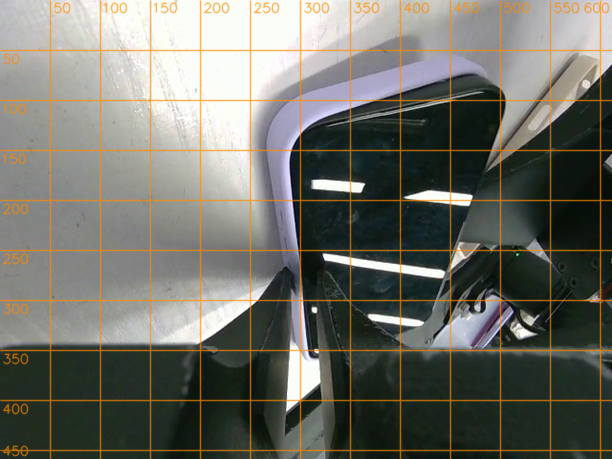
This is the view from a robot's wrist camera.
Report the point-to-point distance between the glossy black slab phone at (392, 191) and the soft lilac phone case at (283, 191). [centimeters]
Around 3.6 cm, point to point.
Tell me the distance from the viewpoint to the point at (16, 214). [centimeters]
I'd estimate 7.2 cm.
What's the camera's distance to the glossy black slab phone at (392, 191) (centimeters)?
It's about 12.2 cm away.
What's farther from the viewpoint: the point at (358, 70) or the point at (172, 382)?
The point at (358, 70) lies farther out.
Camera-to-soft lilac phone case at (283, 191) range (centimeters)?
Looks like 11.2 cm.
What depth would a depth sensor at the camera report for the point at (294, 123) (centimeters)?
Roughly 9.9 cm.
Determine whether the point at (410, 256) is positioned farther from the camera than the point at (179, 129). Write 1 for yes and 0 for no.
1
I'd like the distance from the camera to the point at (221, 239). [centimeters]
About 11.5 cm from the camera.
